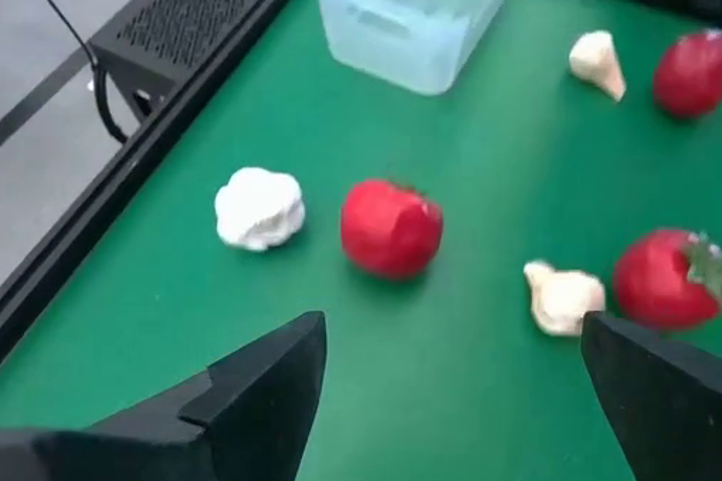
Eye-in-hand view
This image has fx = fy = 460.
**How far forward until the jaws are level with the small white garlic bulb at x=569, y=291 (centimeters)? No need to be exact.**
Still 18 cm.

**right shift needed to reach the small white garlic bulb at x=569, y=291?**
yes

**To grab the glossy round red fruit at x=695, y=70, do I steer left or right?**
Right!

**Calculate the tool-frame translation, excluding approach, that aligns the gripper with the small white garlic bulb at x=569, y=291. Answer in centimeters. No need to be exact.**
Move the gripper 9 cm right and 6 cm down.

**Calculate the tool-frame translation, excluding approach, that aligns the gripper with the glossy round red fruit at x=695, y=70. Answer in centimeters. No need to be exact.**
The alignment correction needed for the glossy round red fruit at x=695, y=70 in the gripper frame is 23 cm right and 8 cm up.

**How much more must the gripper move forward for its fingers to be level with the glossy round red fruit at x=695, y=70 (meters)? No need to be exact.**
Something like 0.32 m.

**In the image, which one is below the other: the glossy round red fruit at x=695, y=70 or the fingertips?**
The fingertips appear below the glossy round red fruit at x=695, y=70 in the image.

